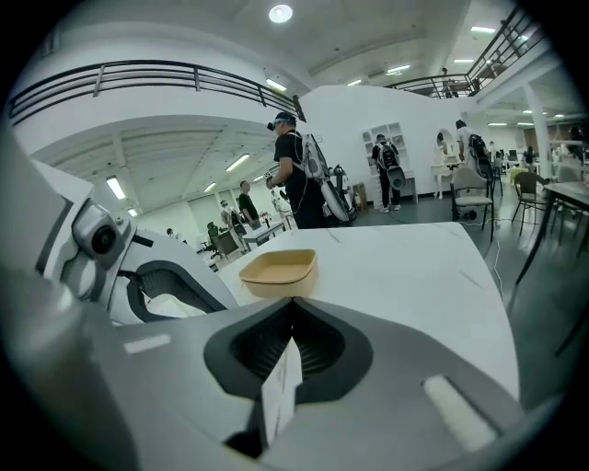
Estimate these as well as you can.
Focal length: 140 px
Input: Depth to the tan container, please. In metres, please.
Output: 0.39 metres
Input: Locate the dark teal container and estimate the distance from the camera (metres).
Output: I don't see a dark teal container.
